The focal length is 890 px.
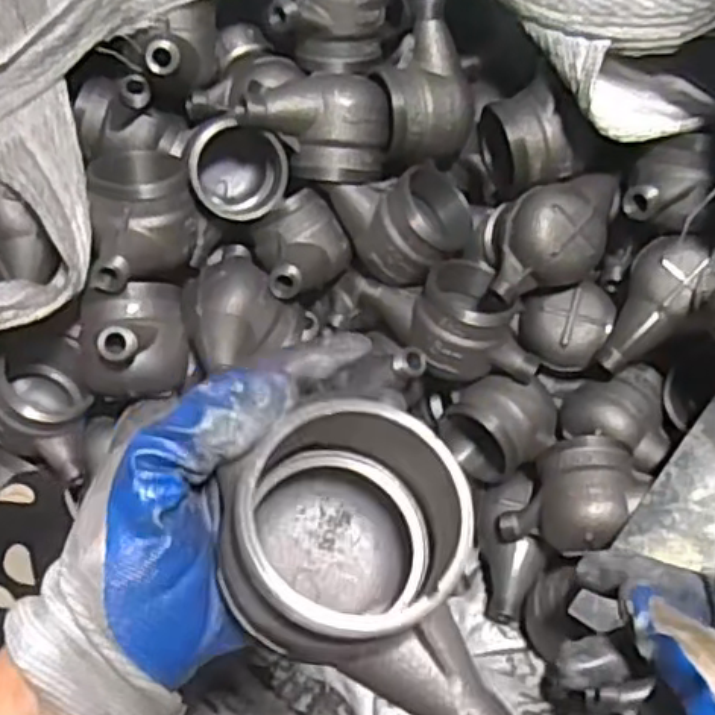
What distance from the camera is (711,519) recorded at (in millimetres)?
651

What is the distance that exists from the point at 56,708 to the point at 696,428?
556 millimetres

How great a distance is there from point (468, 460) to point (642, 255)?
224mm

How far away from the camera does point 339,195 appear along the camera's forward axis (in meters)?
0.736

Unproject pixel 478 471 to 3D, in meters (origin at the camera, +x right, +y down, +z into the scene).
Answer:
(0.104, 0.098, 0.760)

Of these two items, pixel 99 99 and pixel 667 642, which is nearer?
pixel 667 642

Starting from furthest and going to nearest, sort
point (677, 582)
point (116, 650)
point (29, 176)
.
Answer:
point (29, 176)
point (677, 582)
point (116, 650)

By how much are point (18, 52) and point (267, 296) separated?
0.258 metres

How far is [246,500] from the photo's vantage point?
278 millimetres

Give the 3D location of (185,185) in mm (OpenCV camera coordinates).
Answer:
(-133, -132, 699)

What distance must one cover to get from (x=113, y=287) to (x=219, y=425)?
372 mm

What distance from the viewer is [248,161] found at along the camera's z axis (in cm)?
78.3

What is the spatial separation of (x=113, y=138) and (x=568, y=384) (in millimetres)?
448

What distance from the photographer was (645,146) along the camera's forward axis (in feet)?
2.246

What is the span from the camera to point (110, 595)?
0.300m

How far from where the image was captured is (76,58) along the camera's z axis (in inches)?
28.29

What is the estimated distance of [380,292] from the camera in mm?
761

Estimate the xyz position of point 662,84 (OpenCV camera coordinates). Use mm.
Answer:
(223, -199, 660)

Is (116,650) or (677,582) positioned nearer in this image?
(116,650)

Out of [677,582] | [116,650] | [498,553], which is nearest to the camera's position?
[116,650]

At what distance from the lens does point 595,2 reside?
0.641 metres

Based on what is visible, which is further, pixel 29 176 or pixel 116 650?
pixel 29 176

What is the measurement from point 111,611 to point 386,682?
0.097 meters
